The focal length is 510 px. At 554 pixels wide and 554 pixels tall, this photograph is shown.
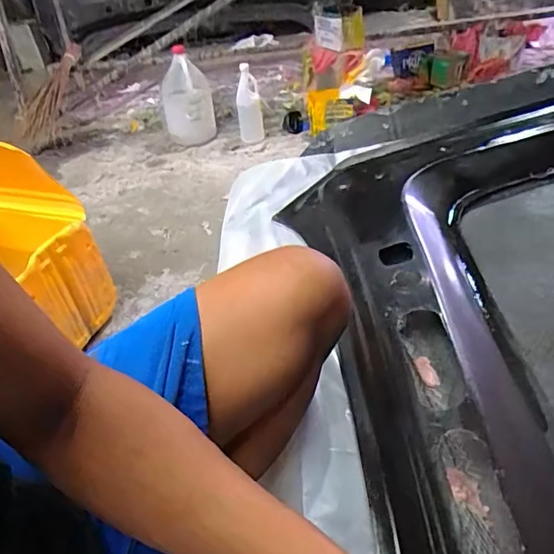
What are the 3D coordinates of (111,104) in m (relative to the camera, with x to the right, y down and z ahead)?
(-0.734, -0.762, 2.265)

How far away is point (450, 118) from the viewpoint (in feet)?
2.946

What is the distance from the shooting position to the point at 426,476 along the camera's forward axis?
1.478 ft

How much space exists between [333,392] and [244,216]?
412 mm

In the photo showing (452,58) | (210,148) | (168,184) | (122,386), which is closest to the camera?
(122,386)

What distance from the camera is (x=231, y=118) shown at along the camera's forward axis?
6.606 feet

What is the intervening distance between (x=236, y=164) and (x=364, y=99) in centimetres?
52.0

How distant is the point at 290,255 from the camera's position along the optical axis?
495 mm

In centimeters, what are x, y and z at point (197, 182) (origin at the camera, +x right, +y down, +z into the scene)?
(-25.3, -30.0, 163.4)

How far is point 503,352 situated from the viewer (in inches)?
21.86

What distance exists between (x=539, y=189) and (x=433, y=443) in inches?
18.77

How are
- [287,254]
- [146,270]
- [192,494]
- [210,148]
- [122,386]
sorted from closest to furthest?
[192,494] → [122,386] → [287,254] → [146,270] → [210,148]

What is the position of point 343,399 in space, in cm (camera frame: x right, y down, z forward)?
(7.5, 13.9, 58.1)

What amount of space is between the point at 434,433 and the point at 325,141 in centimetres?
61.6

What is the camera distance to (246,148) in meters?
1.788

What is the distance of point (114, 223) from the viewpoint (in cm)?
149.0

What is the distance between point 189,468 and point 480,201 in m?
0.627

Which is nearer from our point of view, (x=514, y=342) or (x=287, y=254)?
(x=287, y=254)

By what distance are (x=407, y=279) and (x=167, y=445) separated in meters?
0.394

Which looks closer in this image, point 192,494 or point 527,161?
point 192,494

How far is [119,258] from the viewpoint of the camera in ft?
4.453

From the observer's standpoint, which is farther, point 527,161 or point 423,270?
point 527,161

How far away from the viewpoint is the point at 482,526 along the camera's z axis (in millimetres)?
447
